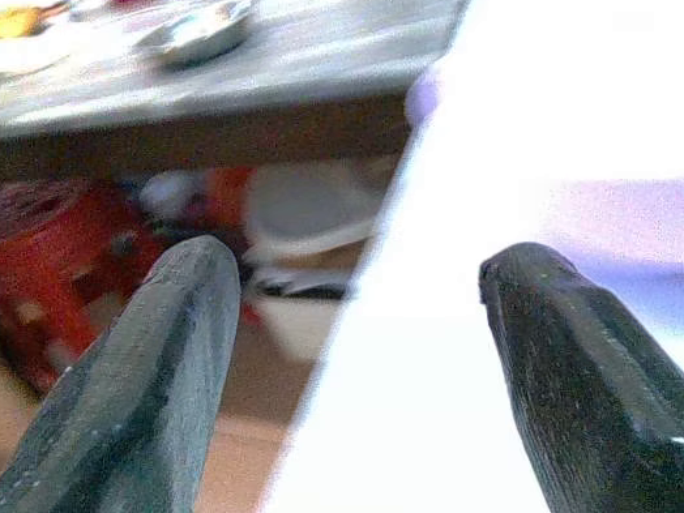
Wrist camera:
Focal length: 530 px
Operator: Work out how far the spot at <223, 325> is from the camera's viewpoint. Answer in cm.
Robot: About 9.3 cm
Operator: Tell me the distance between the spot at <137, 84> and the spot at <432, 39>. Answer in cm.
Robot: About 29.1 cm
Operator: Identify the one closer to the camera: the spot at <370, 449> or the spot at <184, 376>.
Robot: The spot at <184, 376>
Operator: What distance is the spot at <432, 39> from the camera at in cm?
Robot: About 40.1 cm
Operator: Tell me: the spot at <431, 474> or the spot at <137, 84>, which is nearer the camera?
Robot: The spot at <431, 474>
